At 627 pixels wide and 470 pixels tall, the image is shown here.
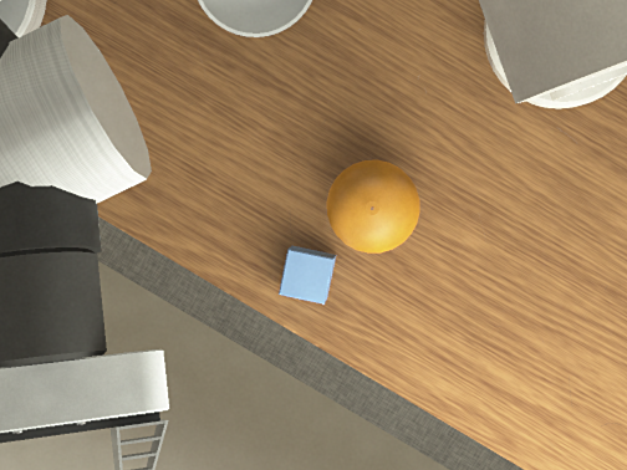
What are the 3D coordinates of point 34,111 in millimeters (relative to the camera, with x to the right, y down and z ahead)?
(-151, -67, 625)

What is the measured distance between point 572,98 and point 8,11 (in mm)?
466

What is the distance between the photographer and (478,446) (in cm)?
186.0

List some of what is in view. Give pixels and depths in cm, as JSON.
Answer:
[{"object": "cube", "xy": [307, 274], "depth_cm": 93.5}]

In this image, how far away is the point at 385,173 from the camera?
905mm

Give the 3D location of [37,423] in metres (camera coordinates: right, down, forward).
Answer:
(-0.150, 0.103, 0.633)

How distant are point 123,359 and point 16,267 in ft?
0.256

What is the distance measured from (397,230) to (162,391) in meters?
0.304

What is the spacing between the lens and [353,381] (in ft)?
6.130

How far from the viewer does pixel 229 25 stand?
3.085 feet

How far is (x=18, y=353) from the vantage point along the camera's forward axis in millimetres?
628

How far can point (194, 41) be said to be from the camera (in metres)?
0.969

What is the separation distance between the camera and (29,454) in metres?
1.029

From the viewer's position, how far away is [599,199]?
952mm
